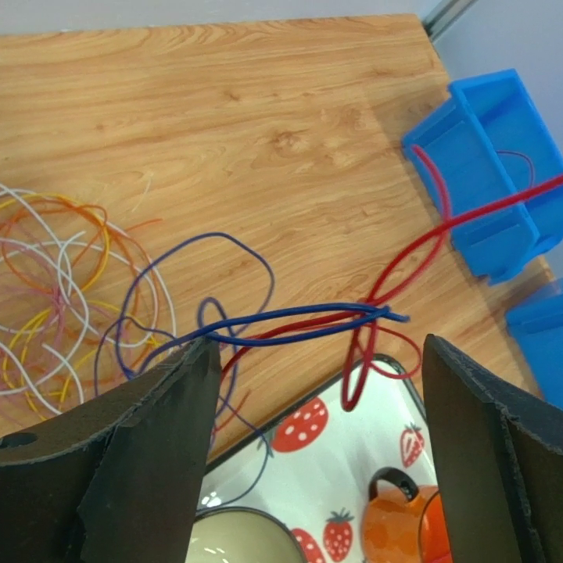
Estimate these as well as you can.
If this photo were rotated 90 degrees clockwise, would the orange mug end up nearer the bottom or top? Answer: bottom
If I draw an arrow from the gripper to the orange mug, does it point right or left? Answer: right
